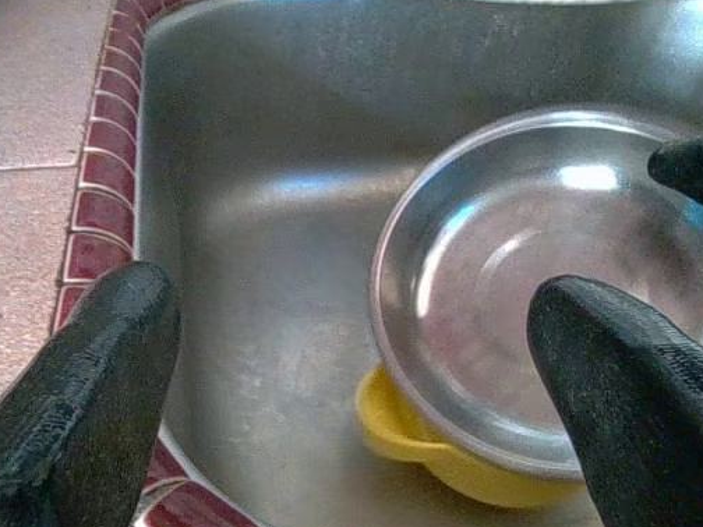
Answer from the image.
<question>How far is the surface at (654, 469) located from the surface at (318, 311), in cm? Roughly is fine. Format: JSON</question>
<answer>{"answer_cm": 28}</answer>
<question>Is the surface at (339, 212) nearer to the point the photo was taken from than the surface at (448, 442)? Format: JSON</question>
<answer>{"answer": false}</answer>
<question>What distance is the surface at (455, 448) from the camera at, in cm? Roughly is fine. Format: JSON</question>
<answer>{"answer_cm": 20}</answer>
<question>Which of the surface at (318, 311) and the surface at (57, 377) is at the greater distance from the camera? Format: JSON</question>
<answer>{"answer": "surface at (318, 311)"}</answer>
